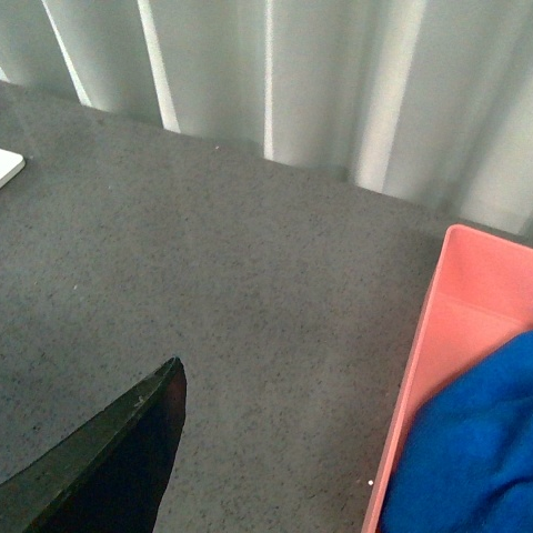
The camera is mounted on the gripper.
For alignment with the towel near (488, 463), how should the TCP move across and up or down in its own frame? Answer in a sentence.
It's 12.5 centimetres to the right and 24.9 centimetres down in the gripper's frame.
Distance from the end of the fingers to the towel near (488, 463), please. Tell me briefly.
Distance from the fingertips to the towel: 32.1 centimetres.
